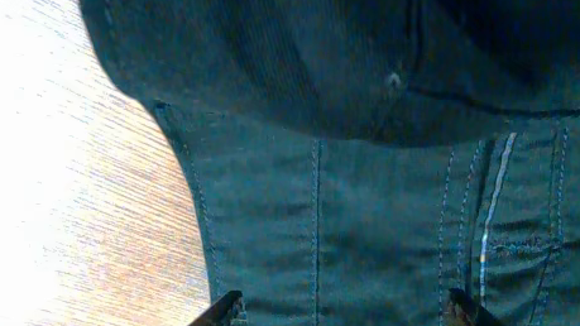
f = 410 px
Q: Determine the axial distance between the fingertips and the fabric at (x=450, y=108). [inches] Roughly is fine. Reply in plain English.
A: Along where the gripper points, the separation between its tips and the fabric at (x=450, y=108) is 3 inches.
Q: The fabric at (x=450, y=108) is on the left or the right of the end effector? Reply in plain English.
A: The side of the gripper that the fabric at (x=450, y=108) is on is the right.
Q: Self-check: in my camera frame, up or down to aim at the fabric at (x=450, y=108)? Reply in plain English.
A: In the camera picture, the jaws need to travel toward the fabric at (x=450, y=108) by going up.
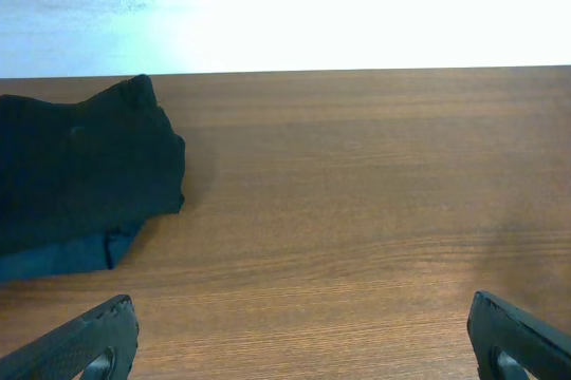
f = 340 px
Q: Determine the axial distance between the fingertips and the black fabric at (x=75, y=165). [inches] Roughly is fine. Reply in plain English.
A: Along where the gripper points, the separation between its tips and the black fabric at (x=75, y=165) is 13 inches.
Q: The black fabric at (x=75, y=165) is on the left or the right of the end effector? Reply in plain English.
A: The side of the gripper that the black fabric at (x=75, y=165) is on is the left.
